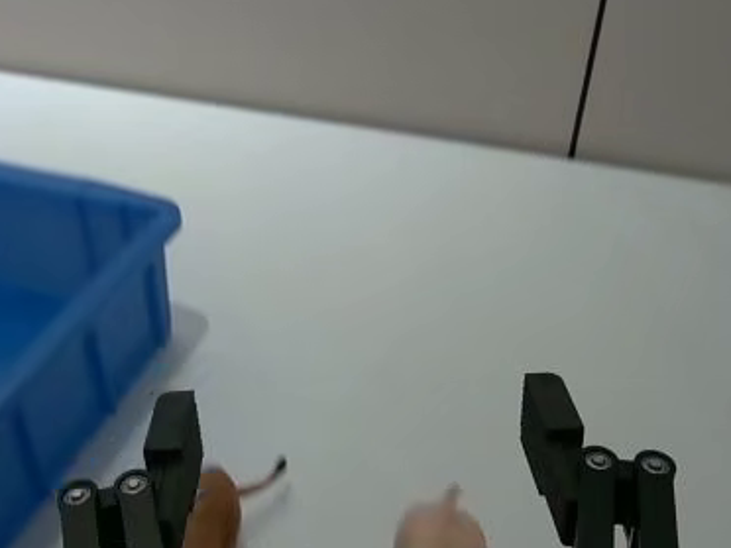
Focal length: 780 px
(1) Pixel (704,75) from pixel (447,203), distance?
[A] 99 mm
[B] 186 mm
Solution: [B] 186 mm
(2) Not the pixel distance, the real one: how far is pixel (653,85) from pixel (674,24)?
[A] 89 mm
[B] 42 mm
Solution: [B] 42 mm
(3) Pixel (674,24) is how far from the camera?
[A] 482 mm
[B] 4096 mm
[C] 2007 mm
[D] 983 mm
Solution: [A] 482 mm
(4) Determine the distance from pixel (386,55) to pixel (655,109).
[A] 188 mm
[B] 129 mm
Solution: [A] 188 mm
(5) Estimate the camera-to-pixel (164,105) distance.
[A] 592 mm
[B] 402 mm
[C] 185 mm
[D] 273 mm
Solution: [A] 592 mm
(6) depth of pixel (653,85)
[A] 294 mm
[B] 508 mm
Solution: [B] 508 mm
